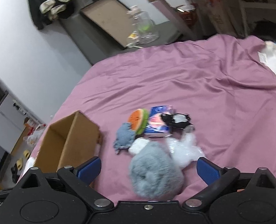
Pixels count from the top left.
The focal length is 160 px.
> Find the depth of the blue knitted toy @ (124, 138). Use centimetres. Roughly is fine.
32 cm.
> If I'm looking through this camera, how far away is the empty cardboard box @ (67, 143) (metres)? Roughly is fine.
0.28 m.
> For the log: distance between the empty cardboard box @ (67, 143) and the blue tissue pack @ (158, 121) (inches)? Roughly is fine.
8 in.
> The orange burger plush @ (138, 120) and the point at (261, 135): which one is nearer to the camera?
The point at (261, 135).
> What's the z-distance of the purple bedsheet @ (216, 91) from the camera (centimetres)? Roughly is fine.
31 cm.
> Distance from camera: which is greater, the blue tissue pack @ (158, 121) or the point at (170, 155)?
The blue tissue pack @ (158, 121).
